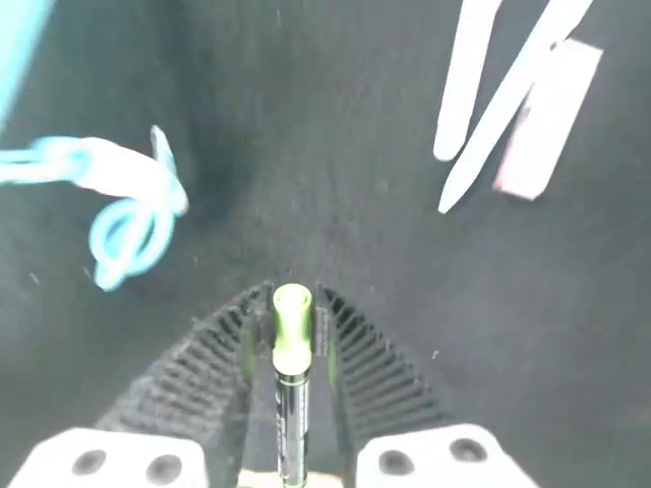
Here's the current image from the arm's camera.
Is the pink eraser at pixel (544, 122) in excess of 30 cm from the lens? No
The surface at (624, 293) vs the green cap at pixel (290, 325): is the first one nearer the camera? No
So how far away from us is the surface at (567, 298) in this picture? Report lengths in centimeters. 22.6
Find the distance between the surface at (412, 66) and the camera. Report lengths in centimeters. 20.0
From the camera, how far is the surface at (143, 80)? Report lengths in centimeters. 20.2
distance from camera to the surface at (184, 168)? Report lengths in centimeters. 21.2
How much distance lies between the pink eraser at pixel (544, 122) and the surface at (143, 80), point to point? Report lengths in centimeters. 17.7
